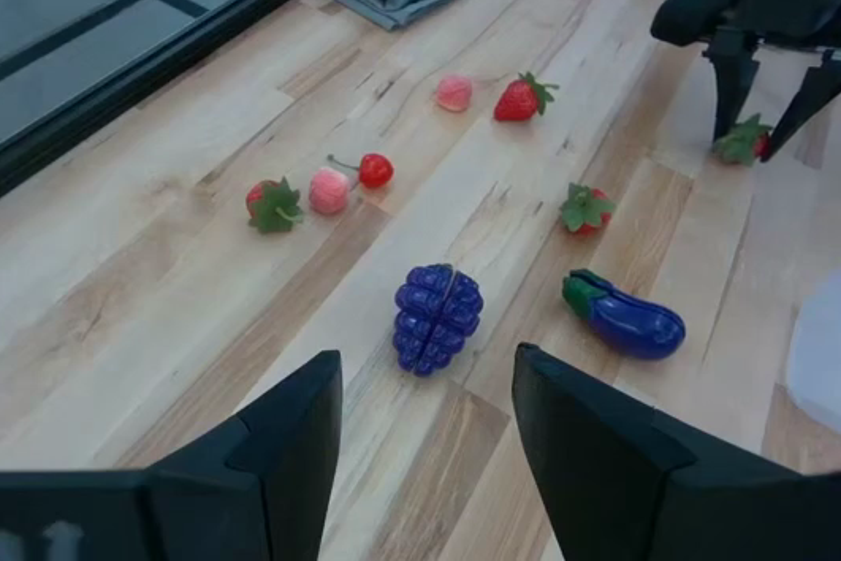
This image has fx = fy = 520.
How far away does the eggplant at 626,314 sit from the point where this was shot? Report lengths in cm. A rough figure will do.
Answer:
30 centimetres
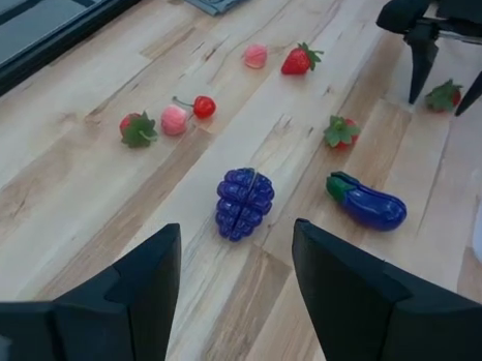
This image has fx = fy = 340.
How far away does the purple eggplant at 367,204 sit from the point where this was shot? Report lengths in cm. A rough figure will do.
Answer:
30 centimetres
